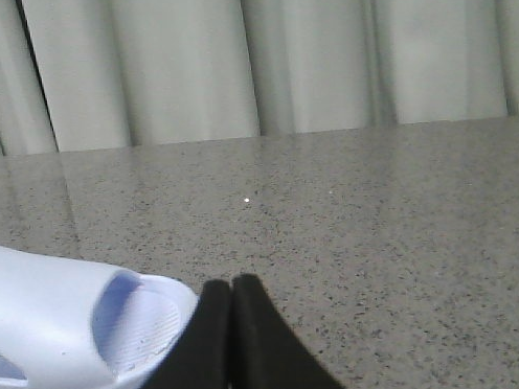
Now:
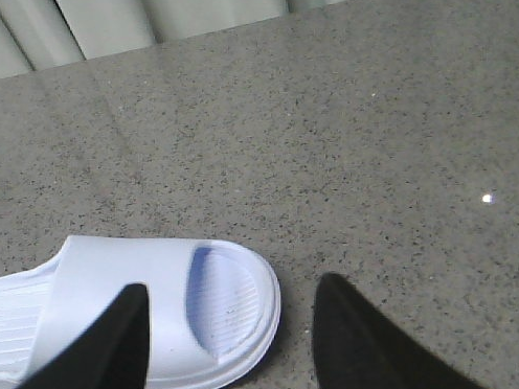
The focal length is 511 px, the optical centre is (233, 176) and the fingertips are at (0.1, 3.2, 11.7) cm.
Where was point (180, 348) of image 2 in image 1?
[74, 352]
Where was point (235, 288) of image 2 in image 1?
[157, 319]
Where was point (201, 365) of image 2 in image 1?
[95, 379]
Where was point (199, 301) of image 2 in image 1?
[112, 333]
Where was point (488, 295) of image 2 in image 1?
[434, 352]
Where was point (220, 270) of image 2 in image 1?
[143, 305]
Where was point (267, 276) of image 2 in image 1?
[192, 302]
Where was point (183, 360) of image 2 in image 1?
[75, 368]
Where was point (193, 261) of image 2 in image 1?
[111, 284]
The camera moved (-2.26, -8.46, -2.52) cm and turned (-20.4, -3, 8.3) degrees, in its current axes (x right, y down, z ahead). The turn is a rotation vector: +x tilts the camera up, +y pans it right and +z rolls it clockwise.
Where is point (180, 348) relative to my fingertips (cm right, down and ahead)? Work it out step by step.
Same point in image 1: (74, 352)
Lens distortion: small
With the camera's turn undone = (74, 352) rotated by (20.4, 3, -8.3) degrees = (124, 180)
Parallax in y = 180 - 348 = -168 px
Pixels from centre = 180 - 176 = 4 px
Depth = (focal length × move down - pixels from centre × move ahead) / parallax = (511 × (-8.46) - 4 × (-2.52)) / (-168) = (-4323.06 - (-10.08)) / (-168) = -4312.98 / (-168) = 25.7 cm
Right of the camera = (x - centre x) × depth / focal length = (180 - 233) × 25.7 / 511 = -2.7 cm
Down from the camera = (y - centre y) × depth / focal length = (348 - 176) × 25.7 / 511 = 8.7 cm
From the fingertips = (right, down, depth) - fingertips = (-2.7, 8.7, 25.7) - (0.1, 3.2, 11.7) = (-2.8, 5.5, 14.0) cm
Between the fingers? no
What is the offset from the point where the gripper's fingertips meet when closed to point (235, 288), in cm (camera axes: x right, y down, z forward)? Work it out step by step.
Same point in image 1: (157, 319)
Lens distortion: small
With the camera's turn undone = (157, 319) rotated by (20.4, 3, -8.3) degrees = (194, 141)
Parallax in y = 141 - 288 = -147 px
Pixels from centre = 141 - 176 = -35 px
Depth = (focal length × move down - pixels from centre × move ahead) / parallax = (511 × (-8.46) - (-35) × (-2.52)) / (-147) = (-4323.06 - 88.2) / (-147) = -4411.26 / (-147) = 30.0 cm
Right of the camera = (x - centre x) × depth / focal length = (235 - 233) × 30.0 / 511 = 0.1 cm
Down from the camera = (y - centre y) × depth / focal length = (288 - 176) × 30.0 / 511 = 6.6 cm
From the fingertips = (right, down, depth) - fingertips = (0.1, 6.6, 30.0) - (0.1, 3.2, 11.7) = (0.0, 3.4, 18.3) cm
Between the fingers? no
